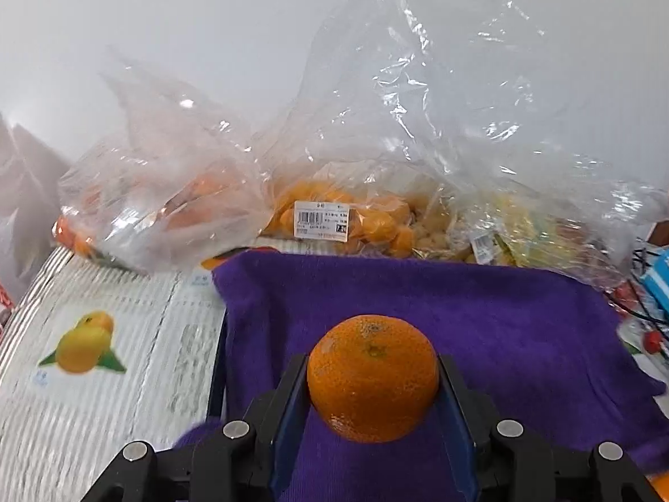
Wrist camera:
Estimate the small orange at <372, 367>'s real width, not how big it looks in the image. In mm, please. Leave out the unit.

39

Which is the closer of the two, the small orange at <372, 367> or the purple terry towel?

small orange

